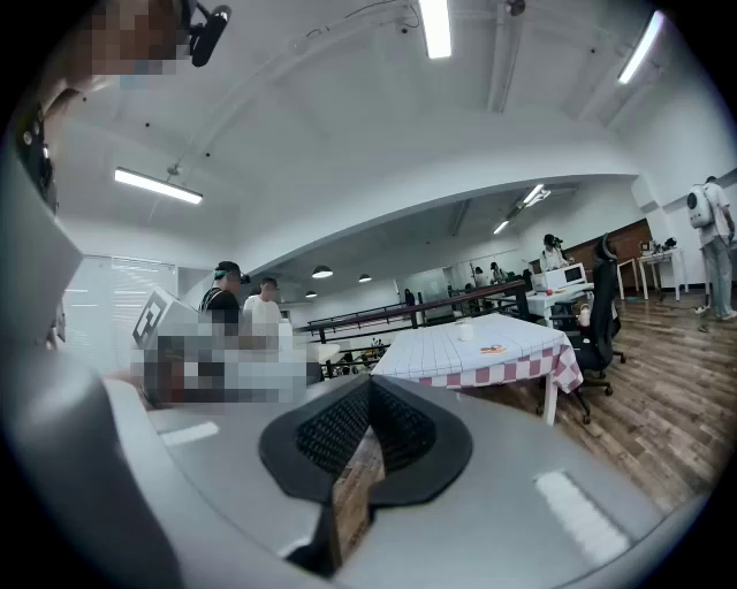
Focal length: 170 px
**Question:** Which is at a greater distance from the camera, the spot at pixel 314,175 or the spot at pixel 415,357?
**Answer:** the spot at pixel 314,175

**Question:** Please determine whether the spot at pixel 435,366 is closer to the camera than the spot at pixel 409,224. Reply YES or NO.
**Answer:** YES

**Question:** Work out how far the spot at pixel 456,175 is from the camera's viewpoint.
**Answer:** about 1.71 metres

